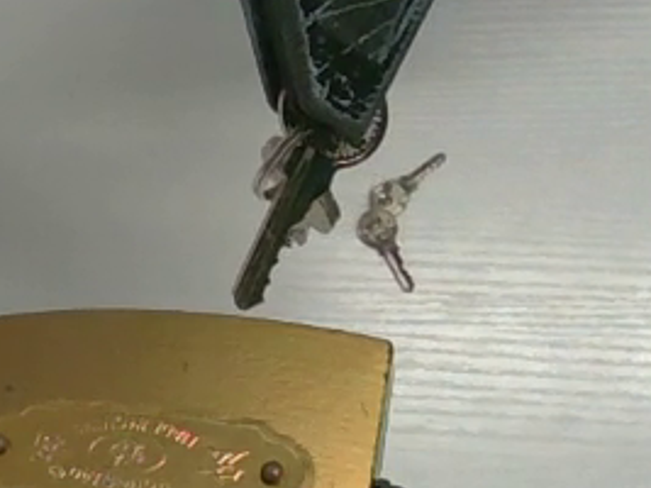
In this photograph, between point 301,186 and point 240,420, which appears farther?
point 301,186

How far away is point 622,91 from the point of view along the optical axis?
1.473ft

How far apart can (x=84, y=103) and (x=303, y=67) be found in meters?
0.274

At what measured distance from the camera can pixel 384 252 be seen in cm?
42.1

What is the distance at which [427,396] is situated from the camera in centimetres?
40.7

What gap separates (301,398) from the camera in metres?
0.143

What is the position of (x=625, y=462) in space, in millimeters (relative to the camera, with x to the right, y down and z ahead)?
(109, 82, 408)

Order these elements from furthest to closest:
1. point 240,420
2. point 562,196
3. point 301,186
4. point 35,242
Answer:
point 562,196 > point 35,242 > point 301,186 > point 240,420

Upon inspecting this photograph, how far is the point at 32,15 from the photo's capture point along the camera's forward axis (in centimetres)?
43.4

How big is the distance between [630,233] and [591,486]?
0.324 feet

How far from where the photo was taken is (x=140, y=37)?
1.431 ft

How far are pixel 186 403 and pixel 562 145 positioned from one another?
0.324 metres

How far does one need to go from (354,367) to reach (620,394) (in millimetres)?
290

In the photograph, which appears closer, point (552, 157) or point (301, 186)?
point (301, 186)

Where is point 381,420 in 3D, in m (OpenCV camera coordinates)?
(0.007, 0.024, 0.143)

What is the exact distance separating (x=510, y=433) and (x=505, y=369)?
0.024m

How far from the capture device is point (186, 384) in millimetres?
144

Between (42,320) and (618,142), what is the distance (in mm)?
331

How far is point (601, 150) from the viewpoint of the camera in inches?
17.38

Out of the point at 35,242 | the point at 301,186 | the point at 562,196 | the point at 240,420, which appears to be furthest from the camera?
the point at 562,196

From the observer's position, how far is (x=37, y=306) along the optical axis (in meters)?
0.401

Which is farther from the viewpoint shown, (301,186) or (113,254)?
(113,254)

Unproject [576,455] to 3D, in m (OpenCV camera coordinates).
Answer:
(0.091, 0.079, 0.407)
